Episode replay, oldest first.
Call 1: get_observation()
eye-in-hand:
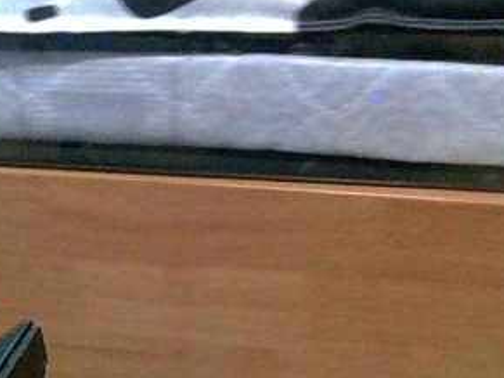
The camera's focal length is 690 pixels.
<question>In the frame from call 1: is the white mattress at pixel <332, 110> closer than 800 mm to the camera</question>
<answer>Yes.</answer>
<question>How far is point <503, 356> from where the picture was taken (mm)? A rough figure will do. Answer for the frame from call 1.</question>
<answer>373</answer>
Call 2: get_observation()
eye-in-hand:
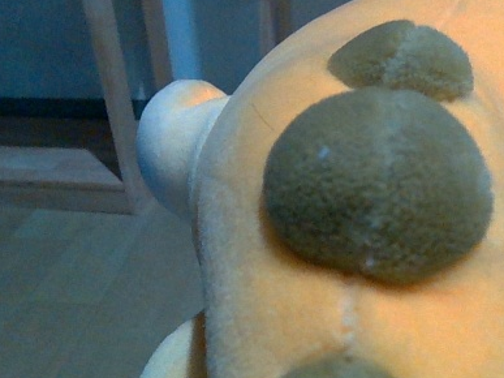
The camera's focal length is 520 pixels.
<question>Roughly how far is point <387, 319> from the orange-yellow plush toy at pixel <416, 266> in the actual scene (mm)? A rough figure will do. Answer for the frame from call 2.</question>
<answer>8</answer>
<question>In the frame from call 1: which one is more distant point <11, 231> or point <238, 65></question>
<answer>point <11, 231></answer>
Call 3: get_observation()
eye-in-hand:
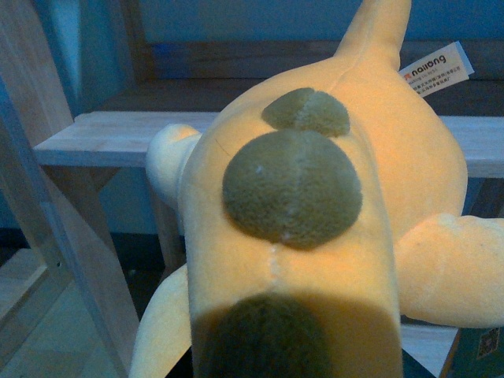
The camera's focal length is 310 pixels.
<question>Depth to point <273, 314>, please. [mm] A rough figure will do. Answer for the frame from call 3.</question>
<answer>68</answer>
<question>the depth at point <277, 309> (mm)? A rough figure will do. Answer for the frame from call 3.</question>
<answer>68</answer>
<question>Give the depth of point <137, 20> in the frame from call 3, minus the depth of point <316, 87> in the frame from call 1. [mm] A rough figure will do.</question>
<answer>174</answer>
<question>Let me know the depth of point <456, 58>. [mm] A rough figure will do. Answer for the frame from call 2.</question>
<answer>78</answer>
